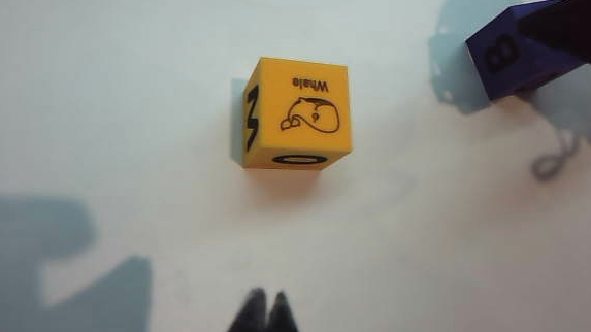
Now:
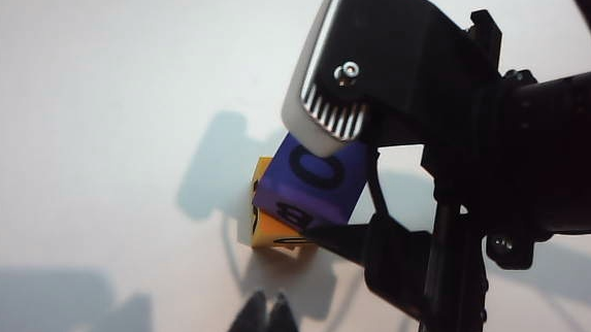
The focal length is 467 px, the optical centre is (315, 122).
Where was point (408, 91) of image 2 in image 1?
moved
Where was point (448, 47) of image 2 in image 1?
moved
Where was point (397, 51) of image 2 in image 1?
moved
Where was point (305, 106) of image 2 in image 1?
moved
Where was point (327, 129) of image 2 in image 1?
moved
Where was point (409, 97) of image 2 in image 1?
moved
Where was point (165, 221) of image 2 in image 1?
[145, 122]
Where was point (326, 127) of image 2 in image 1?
moved
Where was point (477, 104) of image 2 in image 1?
moved
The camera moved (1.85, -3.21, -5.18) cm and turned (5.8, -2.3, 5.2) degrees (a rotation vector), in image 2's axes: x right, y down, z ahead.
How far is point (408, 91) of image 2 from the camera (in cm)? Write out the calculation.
Match in image 1: it moved, so can't triangulate
Depth by eye ≈ 15.8 cm
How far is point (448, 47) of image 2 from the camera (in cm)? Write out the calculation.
Match in image 1: it moved, so can't triangulate
Depth by eye ≈ 17.8 cm
